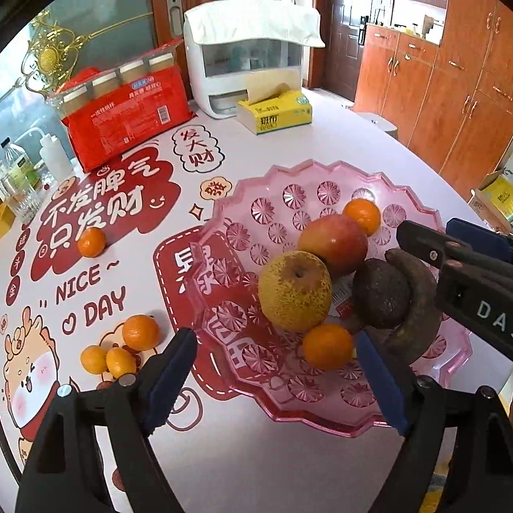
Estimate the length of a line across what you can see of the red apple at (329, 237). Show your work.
True size ≈ 6.3 cm
Endpoints: (311, 222), (360, 263)
Apparent size = √((360 - 311)² + (263 - 222)²) = 64 px
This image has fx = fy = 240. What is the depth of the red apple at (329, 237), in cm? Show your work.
Distance from the camera = focal length · true size / apparent size = 240 · 6.3 / 64 = 23.6 cm
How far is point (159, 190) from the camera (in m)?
0.351
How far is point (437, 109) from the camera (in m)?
1.130
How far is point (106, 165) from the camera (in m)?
0.411
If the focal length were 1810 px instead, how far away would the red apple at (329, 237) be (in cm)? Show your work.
Distance from the camera = focal length · true size / apparent size = 1810 · 6.3 / 64 = 178.2 cm
